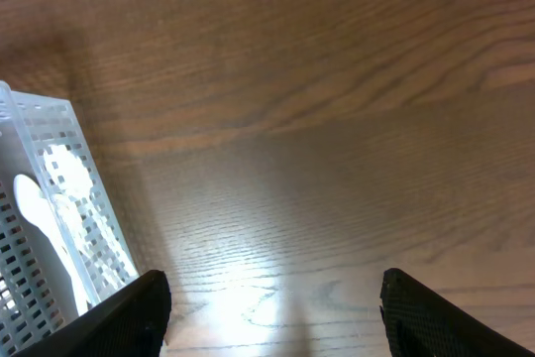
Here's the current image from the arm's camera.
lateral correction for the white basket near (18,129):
left
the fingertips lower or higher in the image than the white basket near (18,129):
lower
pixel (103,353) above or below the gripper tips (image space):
below
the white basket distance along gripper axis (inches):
7.0
